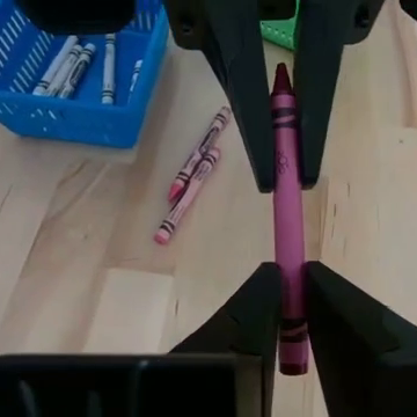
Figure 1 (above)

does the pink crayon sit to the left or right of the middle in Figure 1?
right

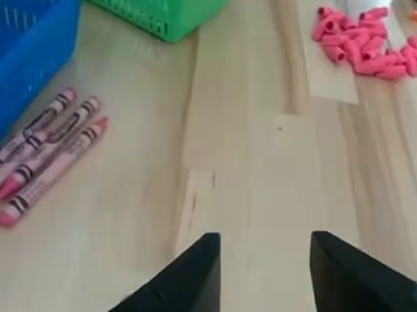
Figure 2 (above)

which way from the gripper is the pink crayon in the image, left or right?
left

